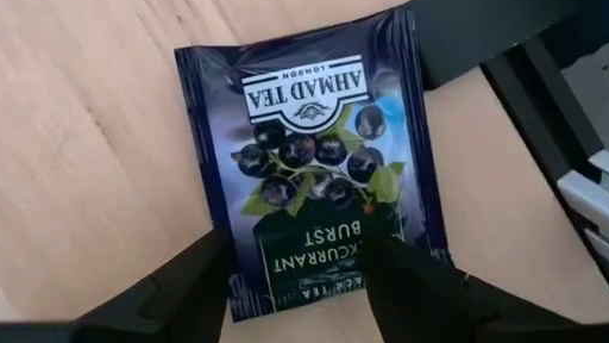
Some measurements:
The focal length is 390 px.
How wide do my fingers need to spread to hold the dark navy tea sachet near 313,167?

6.3 cm or so.

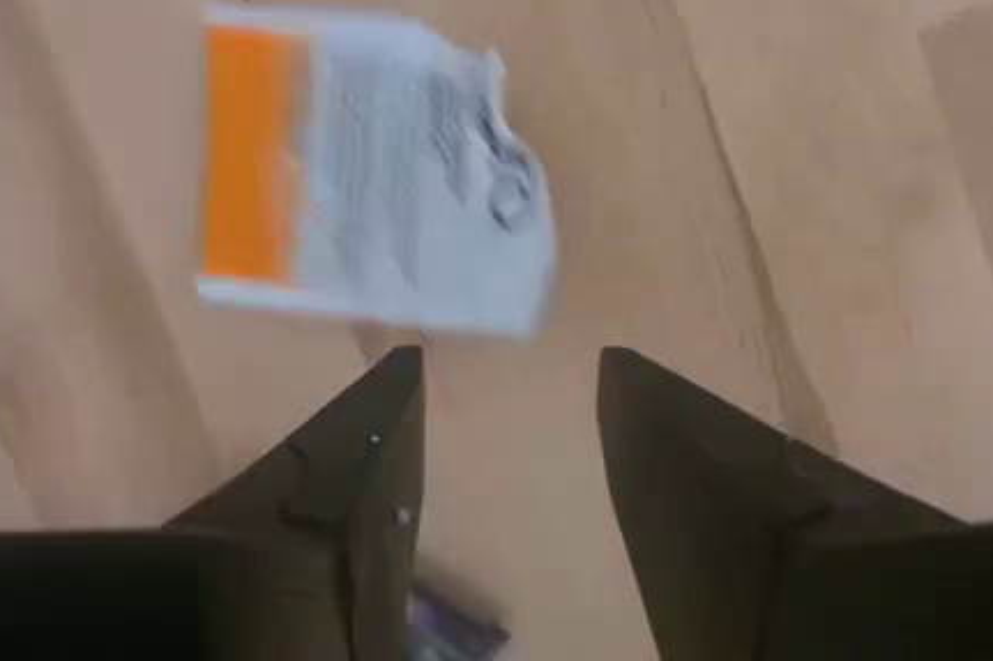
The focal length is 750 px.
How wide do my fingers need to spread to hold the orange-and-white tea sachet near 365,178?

7.5 cm or so.

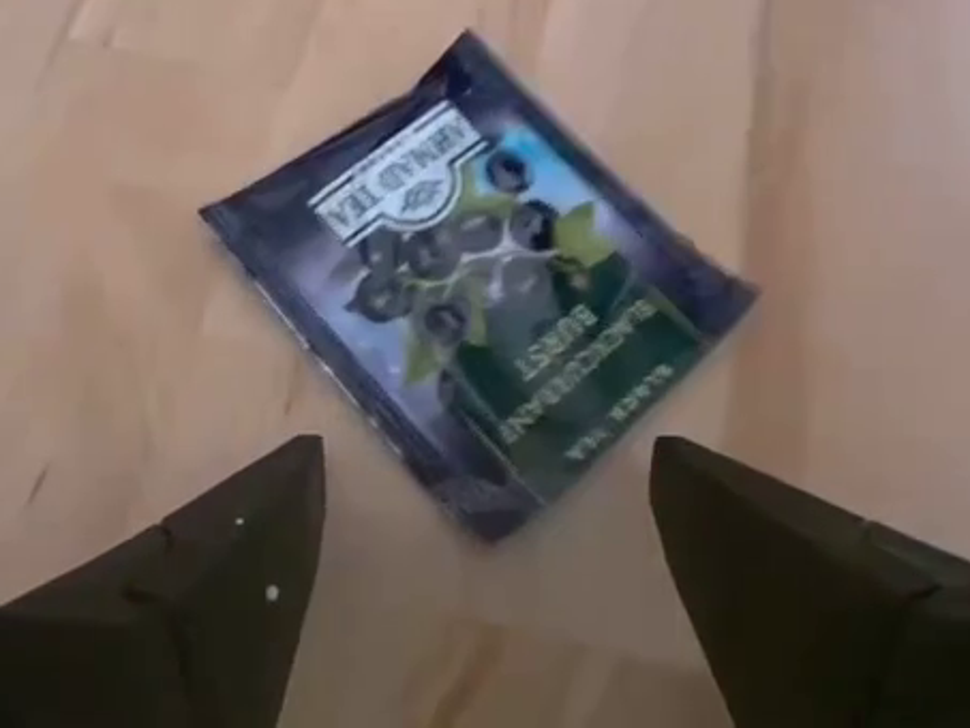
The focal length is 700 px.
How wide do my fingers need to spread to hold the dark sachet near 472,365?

7.4 cm or so.

